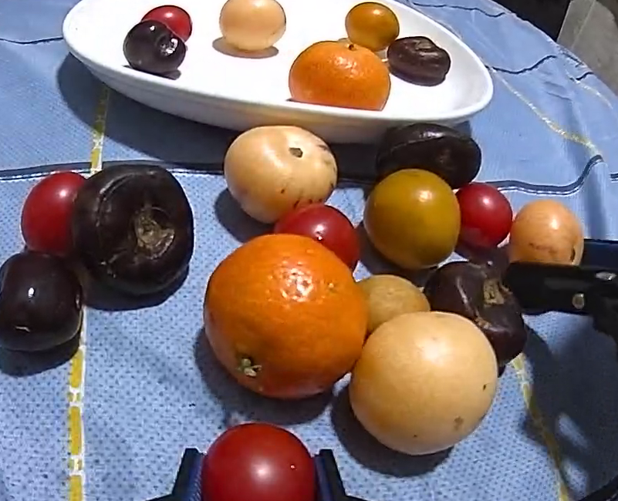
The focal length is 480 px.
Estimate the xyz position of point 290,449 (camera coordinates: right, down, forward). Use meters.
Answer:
(-0.004, 0.047, 0.104)

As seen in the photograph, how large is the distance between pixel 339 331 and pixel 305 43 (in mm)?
255

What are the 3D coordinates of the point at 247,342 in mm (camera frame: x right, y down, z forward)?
(-15, 23, 116)

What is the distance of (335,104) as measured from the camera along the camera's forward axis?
0.679 ft

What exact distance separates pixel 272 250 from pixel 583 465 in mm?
139

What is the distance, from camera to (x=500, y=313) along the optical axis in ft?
0.501

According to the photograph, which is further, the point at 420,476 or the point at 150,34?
the point at 150,34

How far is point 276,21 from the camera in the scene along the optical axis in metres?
0.269

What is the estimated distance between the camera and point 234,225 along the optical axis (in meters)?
0.182

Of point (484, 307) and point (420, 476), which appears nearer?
point (420, 476)

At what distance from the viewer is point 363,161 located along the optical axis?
0.232 meters

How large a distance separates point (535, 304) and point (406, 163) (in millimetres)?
74

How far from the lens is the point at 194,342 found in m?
0.145

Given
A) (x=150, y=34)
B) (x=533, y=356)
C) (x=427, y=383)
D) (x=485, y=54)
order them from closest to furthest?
(x=427, y=383), (x=533, y=356), (x=150, y=34), (x=485, y=54)

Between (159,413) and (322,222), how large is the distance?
7.9 cm

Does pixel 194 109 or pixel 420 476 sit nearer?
pixel 420 476

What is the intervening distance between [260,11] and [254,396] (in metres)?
0.229

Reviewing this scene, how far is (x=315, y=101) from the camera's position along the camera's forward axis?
0.685ft

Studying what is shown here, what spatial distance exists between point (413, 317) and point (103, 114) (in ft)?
0.597

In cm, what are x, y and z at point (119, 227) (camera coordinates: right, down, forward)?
(-5.6, -0.8, 13.5)

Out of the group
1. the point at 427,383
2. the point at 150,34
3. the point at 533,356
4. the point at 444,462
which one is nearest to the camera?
the point at 427,383

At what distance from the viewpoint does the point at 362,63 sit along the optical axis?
206 mm

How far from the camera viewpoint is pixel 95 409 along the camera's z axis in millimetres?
122
